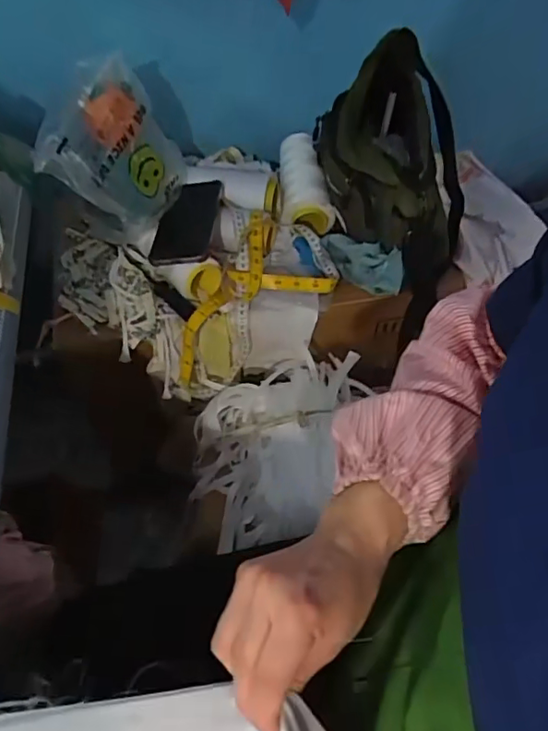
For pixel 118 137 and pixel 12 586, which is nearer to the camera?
pixel 12 586

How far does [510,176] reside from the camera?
1.122 meters

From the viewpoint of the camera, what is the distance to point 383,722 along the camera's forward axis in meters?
0.333

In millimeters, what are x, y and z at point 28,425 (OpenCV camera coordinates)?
(-464, 114, 1026)

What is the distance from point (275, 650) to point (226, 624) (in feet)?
0.125

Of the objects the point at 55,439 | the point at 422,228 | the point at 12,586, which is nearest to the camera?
the point at 12,586

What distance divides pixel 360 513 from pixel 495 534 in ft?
0.331

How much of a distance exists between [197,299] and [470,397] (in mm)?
428

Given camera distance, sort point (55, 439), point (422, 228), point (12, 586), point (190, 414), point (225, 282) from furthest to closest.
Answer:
1. point (55, 439)
2. point (190, 414)
3. point (225, 282)
4. point (422, 228)
5. point (12, 586)

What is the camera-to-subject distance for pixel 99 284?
74.2 centimetres

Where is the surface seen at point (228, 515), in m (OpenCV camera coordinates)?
(-0.057, 0.186, 0.676)

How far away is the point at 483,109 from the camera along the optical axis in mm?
968

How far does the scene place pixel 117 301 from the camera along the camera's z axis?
0.719 meters

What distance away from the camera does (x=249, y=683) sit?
11.73 inches

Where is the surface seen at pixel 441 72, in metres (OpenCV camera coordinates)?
(0.251, -0.438, 0.813)

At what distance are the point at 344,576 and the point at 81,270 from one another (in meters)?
0.597

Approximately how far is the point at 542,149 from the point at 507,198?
39.9 cm

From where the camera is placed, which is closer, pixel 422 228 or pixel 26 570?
pixel 26 570

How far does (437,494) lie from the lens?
360mm

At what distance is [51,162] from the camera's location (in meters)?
0.615

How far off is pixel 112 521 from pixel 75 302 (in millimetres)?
530

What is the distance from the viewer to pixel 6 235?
54.2 cm

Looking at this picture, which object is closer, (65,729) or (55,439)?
(65,729)
